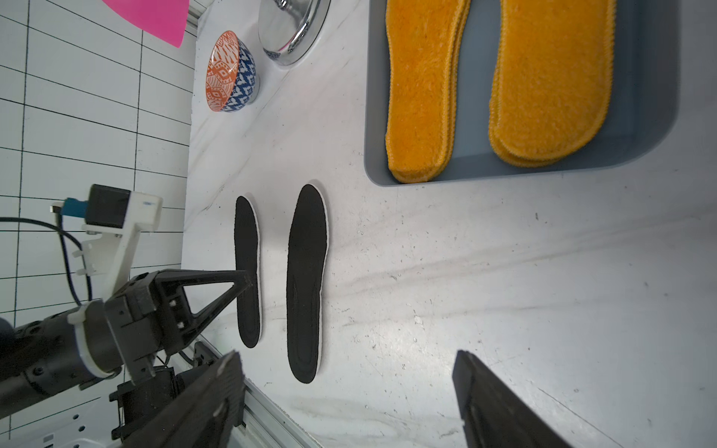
### Say whether the arm needs to shift left or right to align with the patterned bowl at (232, 90). Tell me briefly.
Looks like left.

### How much approach distance remains between the fingertips and the patterned bowl at (232, 90)? Tell me briefly.
36.6 centimeters ahead.

### My hand camera: how far up or down to the patterned bowl at (232, 90) from my aim? Tell me briefly.
Should be 8.7 centimeters up.

